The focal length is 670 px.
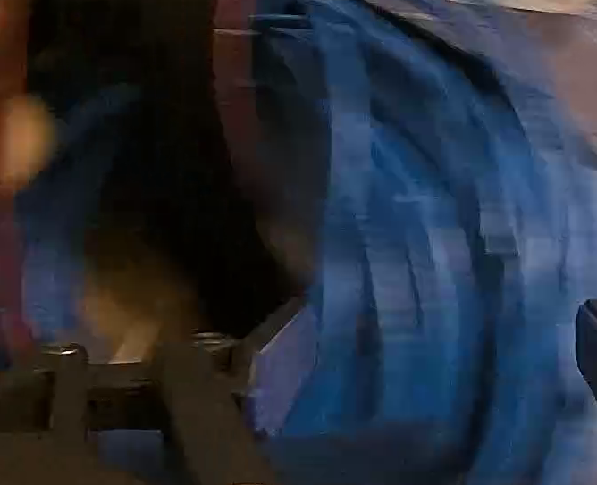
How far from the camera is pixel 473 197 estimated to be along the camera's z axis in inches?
8.54

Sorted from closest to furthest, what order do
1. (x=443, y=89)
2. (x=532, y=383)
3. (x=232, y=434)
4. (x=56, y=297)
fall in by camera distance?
(x=232, y=434) < (x=532, y=383) < (x=443, y=89) < (x=56, y=297)

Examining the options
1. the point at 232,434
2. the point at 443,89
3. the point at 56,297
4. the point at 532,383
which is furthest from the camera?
the point at 56,297

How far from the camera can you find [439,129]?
229mm

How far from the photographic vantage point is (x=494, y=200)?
8.48 inches

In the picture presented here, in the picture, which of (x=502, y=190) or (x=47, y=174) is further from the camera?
(x=47, y=174)

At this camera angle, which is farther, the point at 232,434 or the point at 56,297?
the point at 56,297

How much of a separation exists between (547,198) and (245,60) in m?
0.132

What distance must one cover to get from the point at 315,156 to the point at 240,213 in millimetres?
41

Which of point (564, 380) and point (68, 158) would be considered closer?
point (564, 380)

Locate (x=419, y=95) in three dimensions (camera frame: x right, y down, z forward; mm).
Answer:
(44, -54, 236)

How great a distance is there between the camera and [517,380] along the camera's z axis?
19.7 centimetres

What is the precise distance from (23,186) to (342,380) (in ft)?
0.622

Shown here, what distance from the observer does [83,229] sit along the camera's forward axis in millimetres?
336

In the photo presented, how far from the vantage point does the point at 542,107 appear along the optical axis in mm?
230

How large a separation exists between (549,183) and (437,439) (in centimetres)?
9.6

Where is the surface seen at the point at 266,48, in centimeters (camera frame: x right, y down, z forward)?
(-1.5, -7.8, 26.5)

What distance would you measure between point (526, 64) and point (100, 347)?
22.6cm

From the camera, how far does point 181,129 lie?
10.90 inches

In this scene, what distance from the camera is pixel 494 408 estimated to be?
197 millimetres

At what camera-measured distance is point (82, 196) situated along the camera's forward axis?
1.094 feet

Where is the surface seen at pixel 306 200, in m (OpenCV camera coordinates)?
(0.003, -0.016, 0.257)

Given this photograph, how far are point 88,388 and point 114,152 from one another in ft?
0.877
